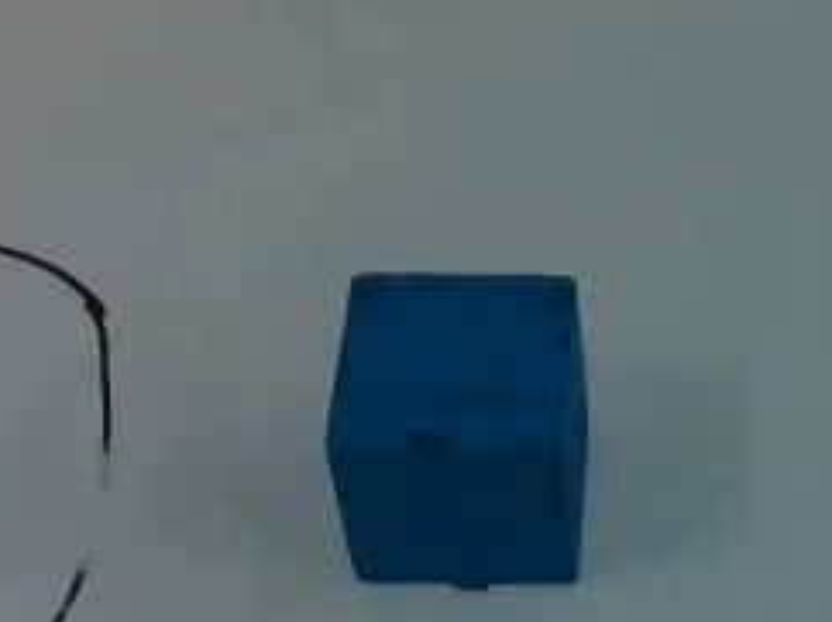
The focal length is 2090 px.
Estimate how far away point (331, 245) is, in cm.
53.6
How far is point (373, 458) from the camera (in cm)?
42.5
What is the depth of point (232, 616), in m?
0.462
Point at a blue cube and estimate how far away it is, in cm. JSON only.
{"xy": [462, 390], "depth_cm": 42.9}
